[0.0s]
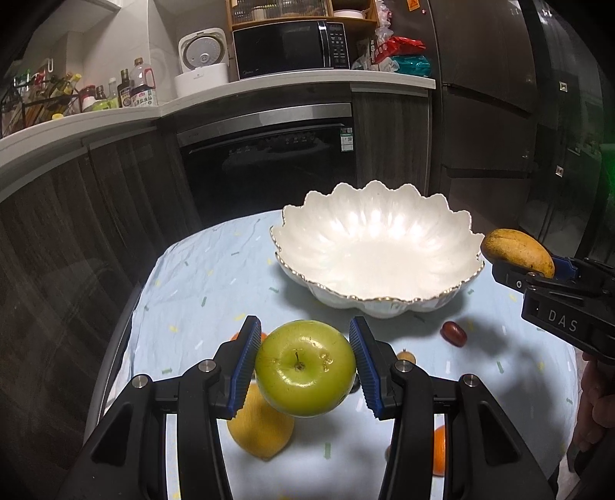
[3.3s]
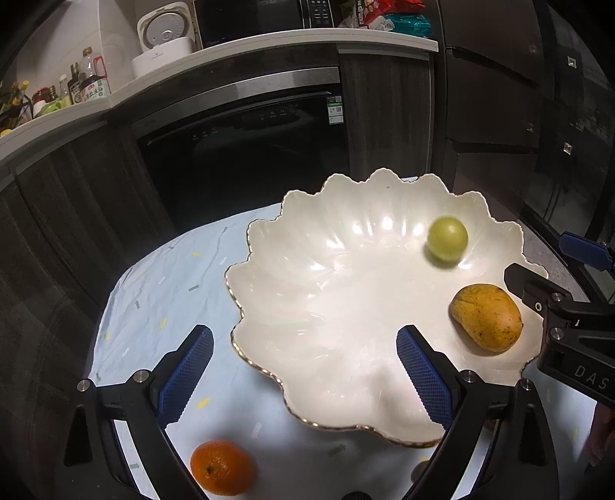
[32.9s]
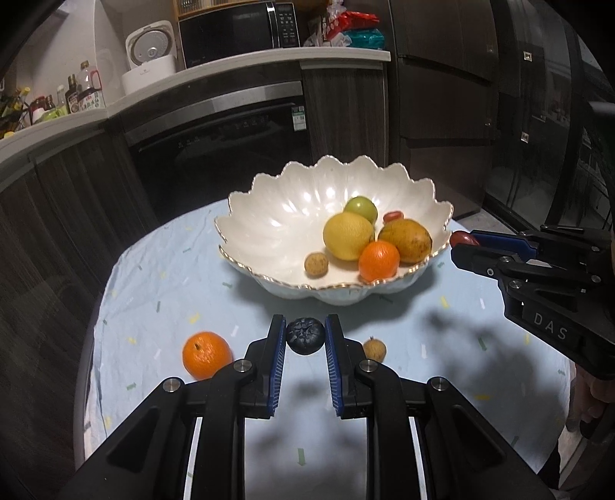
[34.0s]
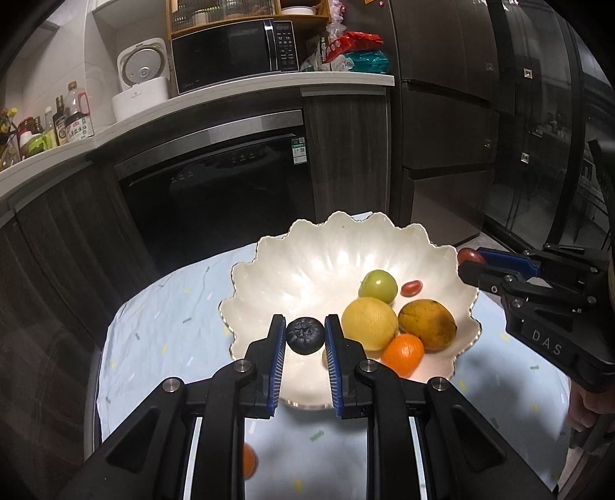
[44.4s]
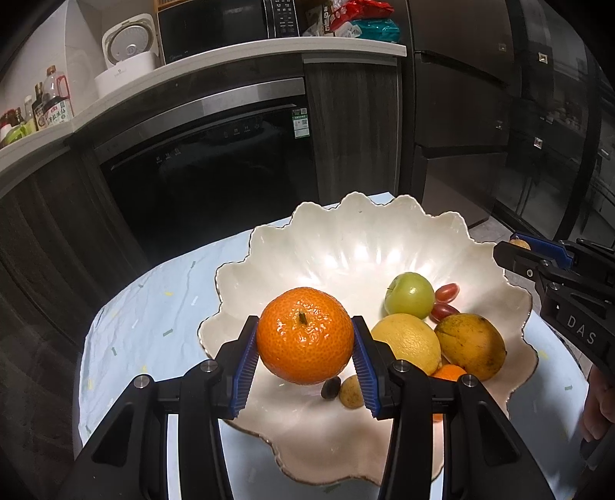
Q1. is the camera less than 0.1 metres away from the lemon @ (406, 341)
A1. nope

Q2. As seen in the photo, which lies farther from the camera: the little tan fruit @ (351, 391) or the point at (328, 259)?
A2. the point at (328, 259)

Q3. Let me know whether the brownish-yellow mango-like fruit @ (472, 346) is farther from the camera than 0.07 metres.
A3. yep

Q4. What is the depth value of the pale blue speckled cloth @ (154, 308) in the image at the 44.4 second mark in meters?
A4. 0.264 metres

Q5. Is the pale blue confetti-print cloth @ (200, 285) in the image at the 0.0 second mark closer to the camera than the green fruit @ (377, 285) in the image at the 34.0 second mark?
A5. nope

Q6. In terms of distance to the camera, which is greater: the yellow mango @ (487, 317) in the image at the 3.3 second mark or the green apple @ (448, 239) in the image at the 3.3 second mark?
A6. the green apple

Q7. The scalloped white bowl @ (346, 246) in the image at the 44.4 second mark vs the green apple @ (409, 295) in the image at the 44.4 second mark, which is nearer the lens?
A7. the green apple

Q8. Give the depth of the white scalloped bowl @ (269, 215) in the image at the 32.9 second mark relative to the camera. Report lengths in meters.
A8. 0.345 metres

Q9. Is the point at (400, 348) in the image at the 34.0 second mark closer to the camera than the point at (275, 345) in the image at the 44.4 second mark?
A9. nope

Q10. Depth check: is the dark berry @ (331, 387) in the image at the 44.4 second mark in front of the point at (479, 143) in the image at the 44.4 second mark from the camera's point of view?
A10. yep

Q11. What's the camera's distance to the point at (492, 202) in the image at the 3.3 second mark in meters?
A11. 0.773 metres

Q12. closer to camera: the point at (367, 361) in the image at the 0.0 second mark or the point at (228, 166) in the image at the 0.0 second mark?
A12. the point at (367, 361) in the image at the 0.0 second mark

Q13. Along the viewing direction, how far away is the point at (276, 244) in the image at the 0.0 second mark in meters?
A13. 0.291 metres

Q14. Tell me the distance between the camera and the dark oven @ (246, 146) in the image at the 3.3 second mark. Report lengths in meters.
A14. 0.584 metres

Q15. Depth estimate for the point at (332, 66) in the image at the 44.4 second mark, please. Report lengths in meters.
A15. 0.478 metres

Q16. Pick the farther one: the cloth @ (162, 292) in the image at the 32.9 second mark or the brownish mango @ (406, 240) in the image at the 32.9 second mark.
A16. the cloth

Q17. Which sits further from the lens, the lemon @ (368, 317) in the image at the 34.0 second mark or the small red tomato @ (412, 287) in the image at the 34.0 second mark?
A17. the small red tomato

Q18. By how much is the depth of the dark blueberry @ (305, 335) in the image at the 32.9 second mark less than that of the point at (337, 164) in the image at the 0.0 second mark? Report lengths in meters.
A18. 0.661 metres

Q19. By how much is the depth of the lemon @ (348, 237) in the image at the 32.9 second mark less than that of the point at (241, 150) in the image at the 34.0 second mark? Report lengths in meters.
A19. 0.373 metres

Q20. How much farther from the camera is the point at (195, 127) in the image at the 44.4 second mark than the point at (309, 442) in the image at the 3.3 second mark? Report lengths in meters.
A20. 0.334 metres

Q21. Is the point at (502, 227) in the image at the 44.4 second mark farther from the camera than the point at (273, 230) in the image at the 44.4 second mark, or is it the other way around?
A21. the point at (502, 227) in the image at the 44.4 second mark

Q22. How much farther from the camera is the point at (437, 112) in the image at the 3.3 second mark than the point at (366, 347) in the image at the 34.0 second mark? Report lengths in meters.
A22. 0.365 metres

